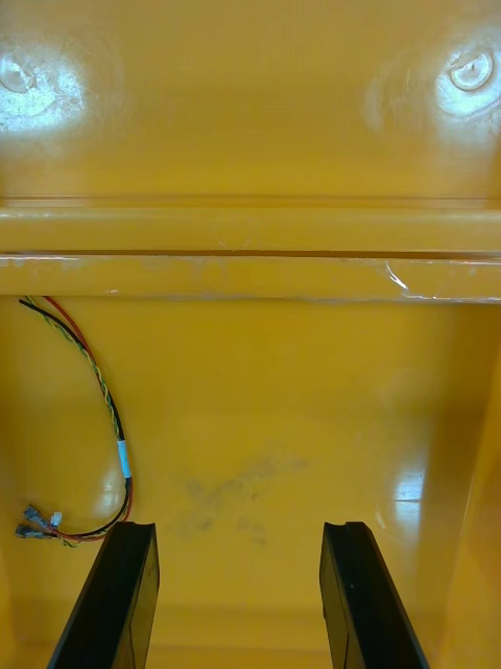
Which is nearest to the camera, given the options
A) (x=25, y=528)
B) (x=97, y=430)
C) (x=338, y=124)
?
(x=338, y=124)

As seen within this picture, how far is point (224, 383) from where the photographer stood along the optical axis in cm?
23.2

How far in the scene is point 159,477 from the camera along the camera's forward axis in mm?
251

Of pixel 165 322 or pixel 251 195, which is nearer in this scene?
pixel 251 195

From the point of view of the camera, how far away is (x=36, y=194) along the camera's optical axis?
8.01 inches

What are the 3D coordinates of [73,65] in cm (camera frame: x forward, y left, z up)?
(18.6, 7.7, 12.3)

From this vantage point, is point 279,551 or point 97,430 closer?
point 97,430

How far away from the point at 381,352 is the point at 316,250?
102 mm

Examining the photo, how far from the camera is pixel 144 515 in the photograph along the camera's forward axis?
260 mm

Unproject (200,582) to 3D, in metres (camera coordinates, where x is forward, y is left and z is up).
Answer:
(0.275, 0.027, -0.167)

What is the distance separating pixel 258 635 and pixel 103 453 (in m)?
0.175

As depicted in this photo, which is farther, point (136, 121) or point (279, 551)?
point (279, 551)

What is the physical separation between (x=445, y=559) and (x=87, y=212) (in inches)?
11.62

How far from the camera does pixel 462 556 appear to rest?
264mm

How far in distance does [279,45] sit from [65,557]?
321 millimetres

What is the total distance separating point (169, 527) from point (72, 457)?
0.076 metres

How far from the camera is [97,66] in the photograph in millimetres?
186

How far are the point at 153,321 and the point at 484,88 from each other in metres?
0.194

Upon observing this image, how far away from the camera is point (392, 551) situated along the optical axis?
10.47 inches

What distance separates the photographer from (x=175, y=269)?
0.488 ft

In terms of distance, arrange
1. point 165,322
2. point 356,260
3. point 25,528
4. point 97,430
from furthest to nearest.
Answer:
point 25,528
point 97,430
point 165,322
point 356,260

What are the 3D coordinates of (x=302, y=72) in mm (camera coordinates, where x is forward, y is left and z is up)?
(185, -27, 119)

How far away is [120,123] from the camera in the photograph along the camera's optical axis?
0.193 metres
